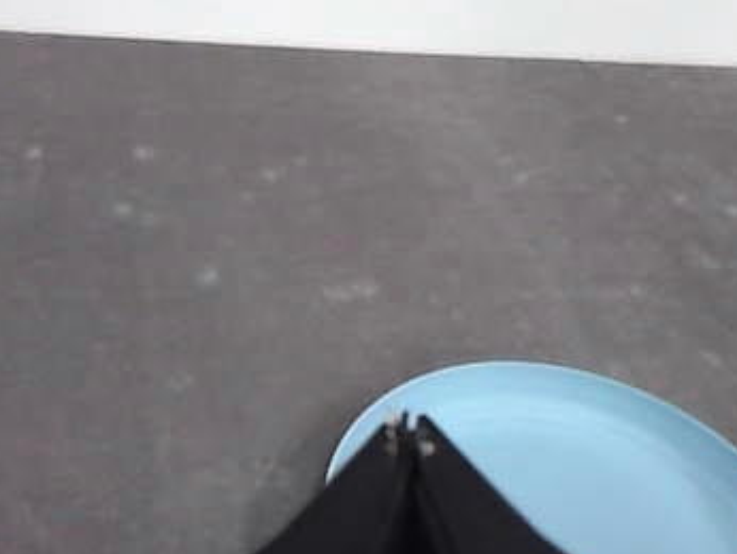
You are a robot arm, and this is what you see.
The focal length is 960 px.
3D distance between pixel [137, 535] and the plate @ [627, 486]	212 mm
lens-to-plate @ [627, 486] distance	433 mm
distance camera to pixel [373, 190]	642 mm
